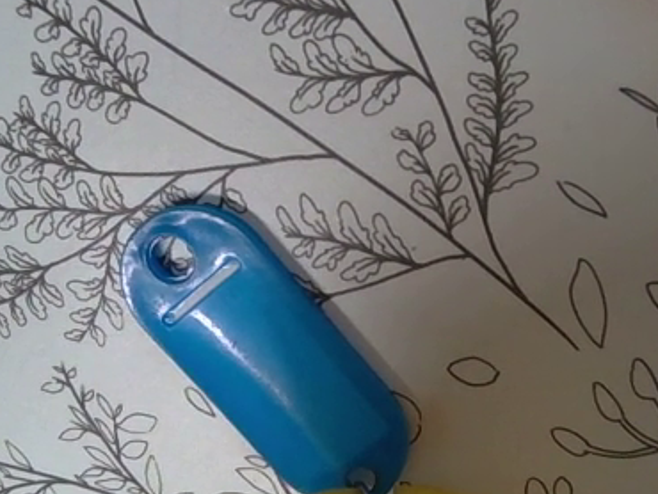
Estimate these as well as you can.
Which is closer: point [25, 267], point [488, 18]? Reply in plain English.
I'd say point [488, 18].
Judging from the image, how far is point [557, 29] from point [488, 18]? Give it in centimetres. Reply in plain English.
Somewhere around 0.8 centimetres.
Please tell me the depth of point [630, 205] as seen from the camera. Give it in centimetres. Reply in plain English.
I'd estimate 7.8 centimetres.
Point [443, 84] — depth? Give it in centimetres. Reply in plain English.
It's roughly 7.9 centimetres from the lens.
